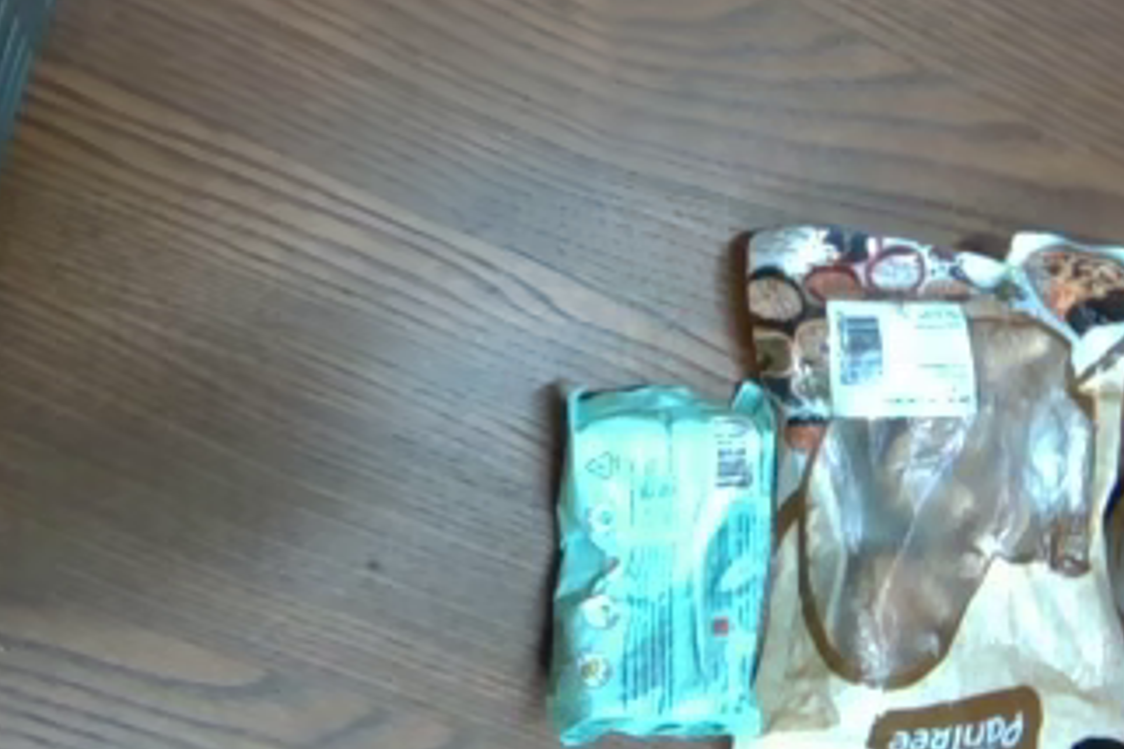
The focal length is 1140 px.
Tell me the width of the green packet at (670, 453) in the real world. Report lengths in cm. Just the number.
7
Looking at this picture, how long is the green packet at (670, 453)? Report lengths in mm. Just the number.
115
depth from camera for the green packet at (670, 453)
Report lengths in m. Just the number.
0.38
